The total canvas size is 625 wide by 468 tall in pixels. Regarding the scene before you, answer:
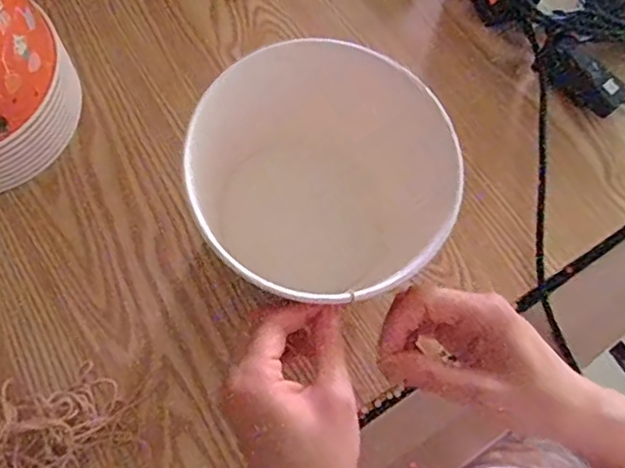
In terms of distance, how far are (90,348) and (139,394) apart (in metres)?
0.05

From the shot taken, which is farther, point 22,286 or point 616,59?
point 616,59

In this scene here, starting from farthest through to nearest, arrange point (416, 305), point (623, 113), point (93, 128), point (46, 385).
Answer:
point (623, 113) → point (93, 128) → point (46, 385) → point (416, 305)

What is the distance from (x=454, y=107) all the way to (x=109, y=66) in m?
0.31

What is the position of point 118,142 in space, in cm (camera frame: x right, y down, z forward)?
(-16.6, -7.8, 47.2)

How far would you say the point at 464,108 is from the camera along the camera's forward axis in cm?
52.0

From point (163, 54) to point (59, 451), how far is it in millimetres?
330

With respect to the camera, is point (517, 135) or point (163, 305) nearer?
point (163, 305)

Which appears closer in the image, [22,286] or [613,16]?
[22,286]

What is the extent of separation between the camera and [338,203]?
42.3cm

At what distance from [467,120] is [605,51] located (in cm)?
12.3

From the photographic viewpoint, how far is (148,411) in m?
0.42

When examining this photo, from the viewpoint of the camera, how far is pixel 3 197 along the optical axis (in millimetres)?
448

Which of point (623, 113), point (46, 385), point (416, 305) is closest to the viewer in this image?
point (416, 305)

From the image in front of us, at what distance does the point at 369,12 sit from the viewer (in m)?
0.53

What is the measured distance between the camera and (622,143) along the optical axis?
519mm

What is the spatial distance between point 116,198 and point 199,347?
13.8 cm

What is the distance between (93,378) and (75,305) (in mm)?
56

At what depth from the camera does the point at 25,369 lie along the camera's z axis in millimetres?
406

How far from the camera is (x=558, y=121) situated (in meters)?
0.51

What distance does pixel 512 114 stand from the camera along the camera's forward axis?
1.702 ft

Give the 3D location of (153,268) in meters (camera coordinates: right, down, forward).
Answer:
(-0.125, 0.026, 0.446)

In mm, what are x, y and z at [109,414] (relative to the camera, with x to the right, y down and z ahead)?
(-144, 125, 410)
